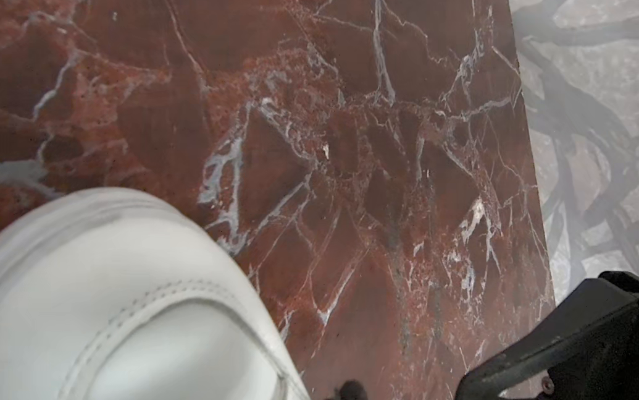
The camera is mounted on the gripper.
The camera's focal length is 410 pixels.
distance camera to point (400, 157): 26 cm
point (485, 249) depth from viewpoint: 35 cm
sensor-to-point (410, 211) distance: 26 cm
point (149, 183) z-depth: 14 cm
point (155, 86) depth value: 14 cm
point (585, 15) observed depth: 45 cm
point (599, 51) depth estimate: 45 cm
